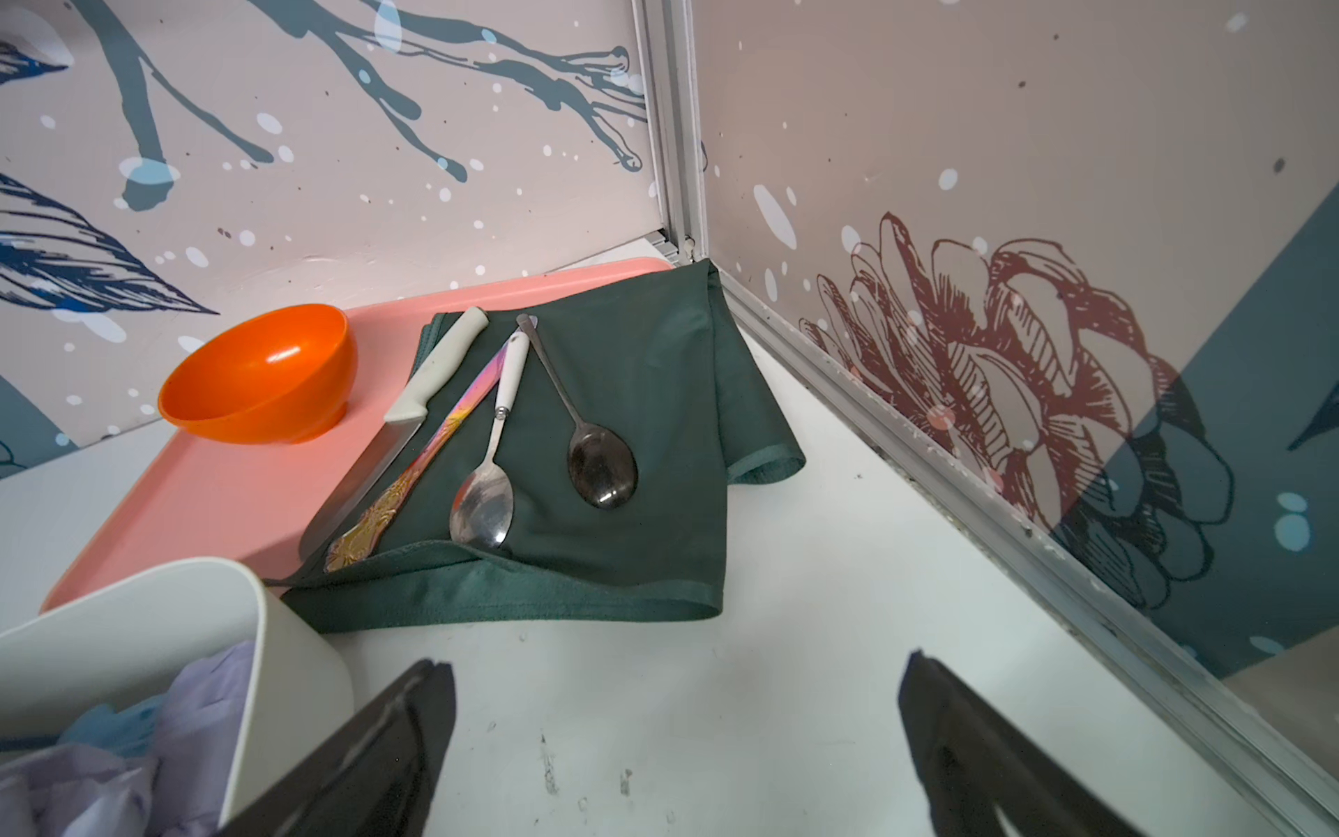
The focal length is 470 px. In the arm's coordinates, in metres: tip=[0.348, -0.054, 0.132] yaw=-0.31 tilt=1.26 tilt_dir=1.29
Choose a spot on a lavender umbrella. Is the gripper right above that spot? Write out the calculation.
Lavender umbrella: pixel (195, 725)
Going straight down, the gripper lands at: (703, 798)
Offset right in the image: about -0.162 m
Offset up in the image: about 0.008 m
Image right, in the arm's axes = (cos(yaw), sin(yaw)) = (cos(-0.31), sin(-0.31)) = (0.952, -0.305)
Image up, in the arm's axes = (-sin(yaw), cos(yaw)) = (0.305, 0.952)
Move = offset right * image right + offset up * image up = -0.162 * (0.952, -0.305) + 0.008 * (0.305, 0.952) = (-0.152, 0.057) m
New position = tip + move = (0.348, -0.054) + (-0.152, 0.057) = (0.196, 0.003) m
Length of the move = sqrt((-0.152)^2 + 0.057^2) = 0.162 m
Lined up (within 0.02 m)? 0.162 >= 0.02, so no
